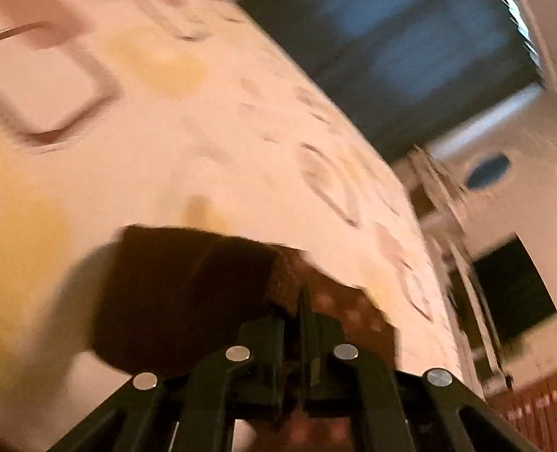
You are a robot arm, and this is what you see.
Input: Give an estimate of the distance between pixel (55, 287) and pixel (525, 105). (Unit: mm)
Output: Just about 4173 millimeters.
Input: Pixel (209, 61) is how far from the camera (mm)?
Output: The camera is 702 millimeters from pixel (209, 61).
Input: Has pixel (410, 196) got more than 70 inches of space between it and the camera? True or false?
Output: true
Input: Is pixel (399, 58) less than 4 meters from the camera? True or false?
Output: true
